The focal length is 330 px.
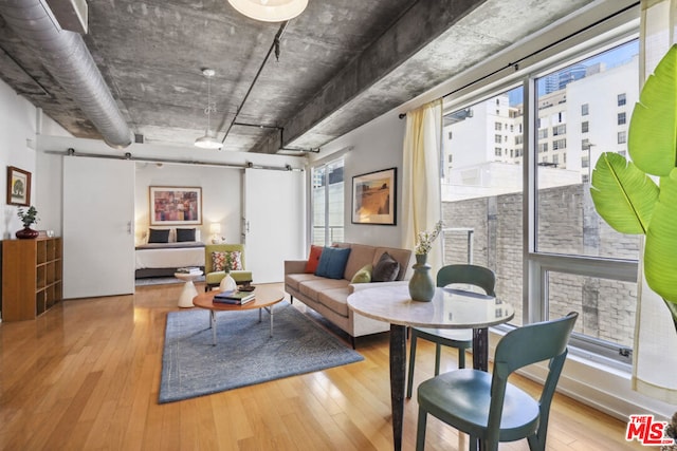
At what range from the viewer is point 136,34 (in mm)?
2984

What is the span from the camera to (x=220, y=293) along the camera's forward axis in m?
3.51

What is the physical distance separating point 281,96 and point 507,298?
367 centimetres

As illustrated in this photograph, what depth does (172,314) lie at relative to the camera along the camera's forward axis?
167 inches

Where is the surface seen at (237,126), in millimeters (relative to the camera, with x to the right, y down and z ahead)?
(-1807, -1779, 5863)

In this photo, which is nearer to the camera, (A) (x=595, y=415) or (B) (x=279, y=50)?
(A) (x=595, y=415)

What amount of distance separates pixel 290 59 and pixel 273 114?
1.87 meters

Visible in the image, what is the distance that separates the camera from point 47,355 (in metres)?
2.95

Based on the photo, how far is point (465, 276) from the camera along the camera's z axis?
91.6 inches

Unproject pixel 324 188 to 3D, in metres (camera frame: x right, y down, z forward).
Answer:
(-0.28, -0.72, 6.41)

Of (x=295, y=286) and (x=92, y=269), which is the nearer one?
(x=295, y=286)

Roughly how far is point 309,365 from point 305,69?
3.09 meters

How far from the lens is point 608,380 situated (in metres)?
2.10

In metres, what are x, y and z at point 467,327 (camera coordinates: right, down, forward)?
(0.56, 0.45, 1.44)

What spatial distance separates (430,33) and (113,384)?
139 inches

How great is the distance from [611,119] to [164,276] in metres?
7.61

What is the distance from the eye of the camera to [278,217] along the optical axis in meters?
6.65

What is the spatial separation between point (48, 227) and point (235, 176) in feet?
12.8

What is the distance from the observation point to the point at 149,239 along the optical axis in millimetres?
7520

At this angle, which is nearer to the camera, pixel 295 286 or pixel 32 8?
pixel 32 8

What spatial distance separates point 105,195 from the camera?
17.3ft

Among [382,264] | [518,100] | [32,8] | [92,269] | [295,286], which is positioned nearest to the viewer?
[32,8]

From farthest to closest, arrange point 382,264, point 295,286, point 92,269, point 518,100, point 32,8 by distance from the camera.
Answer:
point 92,269
point 295,286
point 382,264
point 518,100
point 32,8
